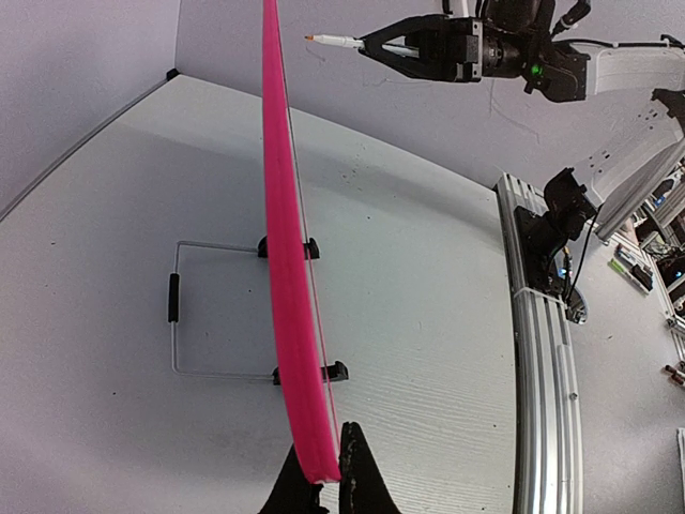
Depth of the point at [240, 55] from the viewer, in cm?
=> 64.9
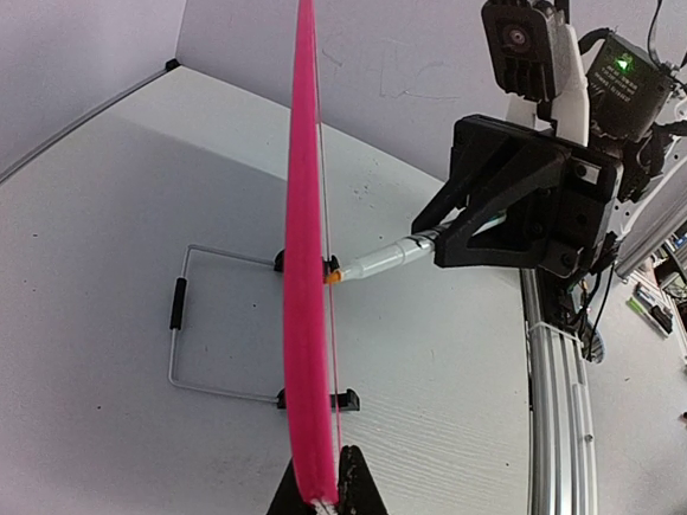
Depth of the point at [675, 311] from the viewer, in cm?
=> 79.9
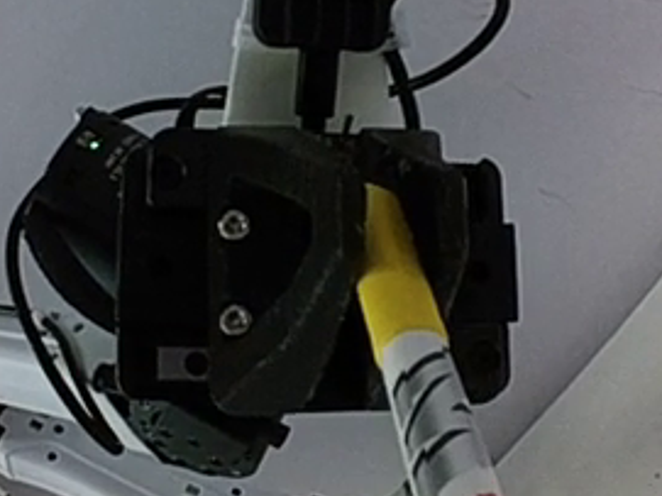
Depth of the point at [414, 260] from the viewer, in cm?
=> 13.7
